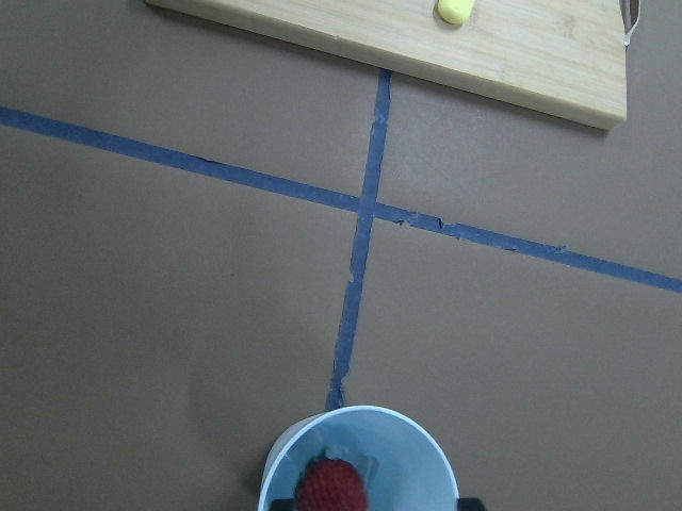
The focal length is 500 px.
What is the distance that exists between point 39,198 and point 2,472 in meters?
0.134

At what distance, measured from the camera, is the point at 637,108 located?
371 millimetres

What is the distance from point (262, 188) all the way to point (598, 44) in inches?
10.45

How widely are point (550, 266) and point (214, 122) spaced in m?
0.228

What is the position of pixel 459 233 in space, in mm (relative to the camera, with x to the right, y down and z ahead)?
(74, -16, 311)

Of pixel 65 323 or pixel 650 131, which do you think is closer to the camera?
pixel 65 323

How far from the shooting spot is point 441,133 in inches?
12.75

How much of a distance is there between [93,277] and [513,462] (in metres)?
0.254

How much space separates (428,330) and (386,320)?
2.7 cm

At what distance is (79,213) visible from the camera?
0.853 ft

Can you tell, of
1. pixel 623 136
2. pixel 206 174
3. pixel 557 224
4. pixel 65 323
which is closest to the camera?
pixel 65 323

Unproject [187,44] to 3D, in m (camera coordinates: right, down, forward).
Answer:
(-0.092, -0.128, 0.295)

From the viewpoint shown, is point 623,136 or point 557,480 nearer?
point 557,480

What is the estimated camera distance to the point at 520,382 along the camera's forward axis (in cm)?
29.9

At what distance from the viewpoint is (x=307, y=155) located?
298mm

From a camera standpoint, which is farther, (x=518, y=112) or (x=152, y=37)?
(x=518, y=112)

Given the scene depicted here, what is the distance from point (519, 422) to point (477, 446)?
0.101 feet

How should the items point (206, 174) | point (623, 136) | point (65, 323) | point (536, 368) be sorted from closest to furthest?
point (65, 323)
point (206, 174)
point (536, 368)
point (623, 136)

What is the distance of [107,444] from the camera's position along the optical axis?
9.46 inches

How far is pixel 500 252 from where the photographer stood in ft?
1.033

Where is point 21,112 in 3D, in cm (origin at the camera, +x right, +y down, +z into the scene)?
(-17.1, -7.8, 26.4)

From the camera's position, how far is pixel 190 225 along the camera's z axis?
0.273 m

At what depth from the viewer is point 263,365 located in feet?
0.872
